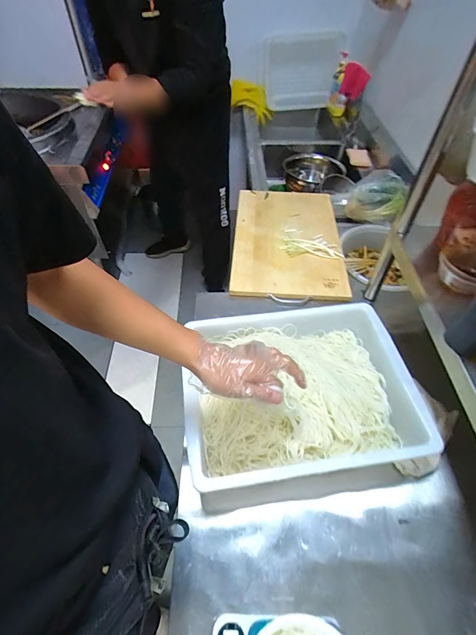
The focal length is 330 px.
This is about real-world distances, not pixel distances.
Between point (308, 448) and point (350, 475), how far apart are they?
0.16m

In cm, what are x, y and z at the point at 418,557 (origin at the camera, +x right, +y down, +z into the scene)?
(32.9, 43.5, 59.5)

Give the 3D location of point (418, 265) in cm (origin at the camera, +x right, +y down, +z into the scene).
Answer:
(40.2, -11.7, 73.2)

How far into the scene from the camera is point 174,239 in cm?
225.0

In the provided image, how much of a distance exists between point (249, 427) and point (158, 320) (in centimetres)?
27.7

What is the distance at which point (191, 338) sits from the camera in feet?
1.53

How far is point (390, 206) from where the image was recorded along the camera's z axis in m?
1.20

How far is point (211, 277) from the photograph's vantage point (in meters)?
2.14

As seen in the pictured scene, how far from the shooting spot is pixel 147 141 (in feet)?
5.77

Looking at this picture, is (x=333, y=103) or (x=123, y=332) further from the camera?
(x=333, y=103)

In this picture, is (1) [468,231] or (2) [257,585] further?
(1) [468,231]

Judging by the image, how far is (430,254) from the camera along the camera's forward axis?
2.339ft

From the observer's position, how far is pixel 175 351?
463mm

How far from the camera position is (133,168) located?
7.638 feet

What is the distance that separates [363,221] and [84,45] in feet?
5.90

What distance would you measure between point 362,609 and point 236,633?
21.5cm

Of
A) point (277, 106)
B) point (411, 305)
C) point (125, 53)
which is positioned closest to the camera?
point (411, 305)

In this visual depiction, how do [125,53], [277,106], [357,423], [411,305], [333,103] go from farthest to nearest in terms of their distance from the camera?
[277,106]
[333,103]
[125,53]
[411,305]
[357,423]

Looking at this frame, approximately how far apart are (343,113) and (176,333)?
1876 mm

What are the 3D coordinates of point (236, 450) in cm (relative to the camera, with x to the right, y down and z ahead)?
(-0.2, 24.4, 60.1)

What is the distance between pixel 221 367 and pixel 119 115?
1908 millimetres

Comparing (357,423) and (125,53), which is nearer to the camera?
(357,423)

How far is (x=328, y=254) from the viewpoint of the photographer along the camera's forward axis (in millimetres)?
1048
